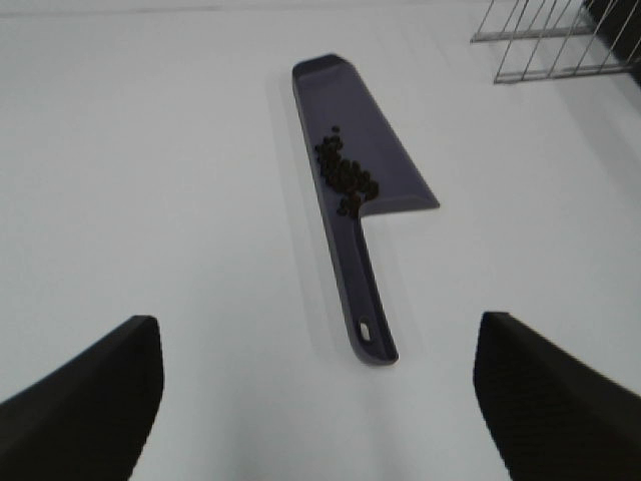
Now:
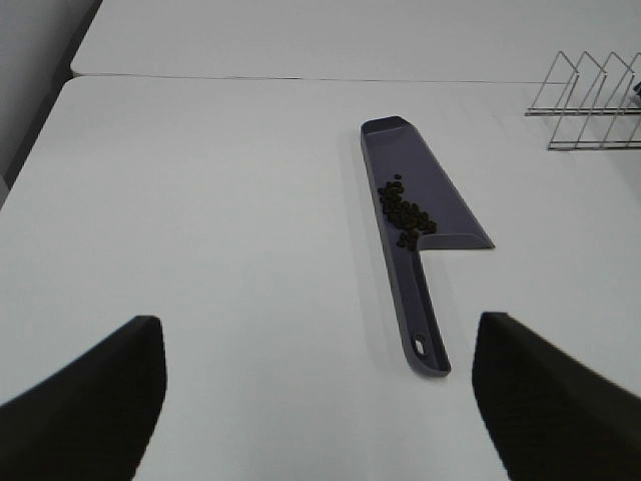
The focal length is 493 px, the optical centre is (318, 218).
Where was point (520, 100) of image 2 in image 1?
[465, 24]
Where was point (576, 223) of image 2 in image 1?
[523, 171]
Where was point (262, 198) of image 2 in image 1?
[183, 168]
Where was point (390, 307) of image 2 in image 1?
[332, 287]
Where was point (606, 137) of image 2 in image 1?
[554, 65]
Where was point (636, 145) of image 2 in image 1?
[584, 72]
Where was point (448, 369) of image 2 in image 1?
[395, 356]
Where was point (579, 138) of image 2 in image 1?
[527, 68]
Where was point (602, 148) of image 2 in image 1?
[549, 78]
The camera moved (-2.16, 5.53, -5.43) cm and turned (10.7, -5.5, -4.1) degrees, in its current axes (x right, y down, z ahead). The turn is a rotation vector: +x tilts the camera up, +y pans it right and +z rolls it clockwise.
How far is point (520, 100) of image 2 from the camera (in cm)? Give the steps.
Same point in image 1: (465, 24)
Lens distortion: small
Without the rotation = (465, 24) rotated by (-10.7, 5.5, 4.1) degrees = (519, 132)
Parallax in y = 132 - 100 = 32 px
Pixels from centre = 132 - 218 = -86 px
Depth = (focal length * move down - pixels from centre * move ahead) / parallax = (493 * 5.53 - (-86) * (-5.43)) / 32 = (2726.29 - 466.98) / 32 = 2259.31 / 32 = 70.6 cm
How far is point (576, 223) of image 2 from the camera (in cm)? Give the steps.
Same point in image 1: (523, 171)
Lens distortion: small
Without the rotation = (523, 171) rotated by (-10.7, 5.5, 4.1) degrees = (581, 281)
Parallax in y = 281 - 223 = 58 px
Pixels from centre = 281 - 218 = 63 px
Depth = (focal length * move down - pixels from centre * move ahead) / parallax = (493 * 5.53 - 63 * (-5.43)) / 58 = (2726.29 - (-342.09)) / 58 = 3068.38 / 58 = 52.9 cm
